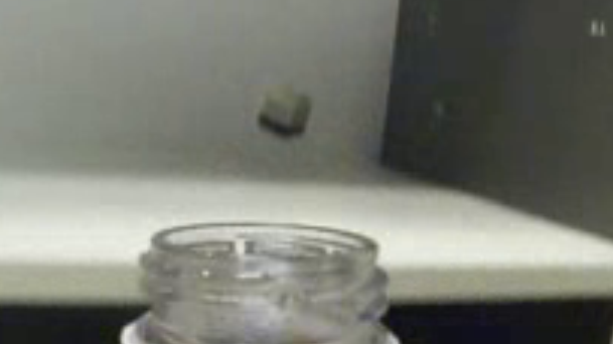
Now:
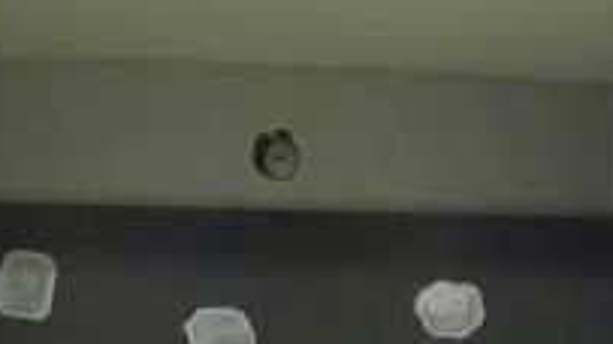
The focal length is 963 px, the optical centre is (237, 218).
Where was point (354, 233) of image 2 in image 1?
out of view
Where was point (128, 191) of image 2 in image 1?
out of view
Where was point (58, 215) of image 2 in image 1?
out of view
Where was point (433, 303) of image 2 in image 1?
out of view
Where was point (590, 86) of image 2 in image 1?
out of view
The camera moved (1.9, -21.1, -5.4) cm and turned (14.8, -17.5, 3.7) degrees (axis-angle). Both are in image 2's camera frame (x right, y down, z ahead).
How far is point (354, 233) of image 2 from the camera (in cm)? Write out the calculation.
Same point in image 1: out of view, so can't triangulate
Depth ≈ 63.4 cm
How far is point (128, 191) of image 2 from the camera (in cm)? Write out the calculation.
Same point in image 1: out of view, so can't triangulate
Depth ≈ 63.2 cm
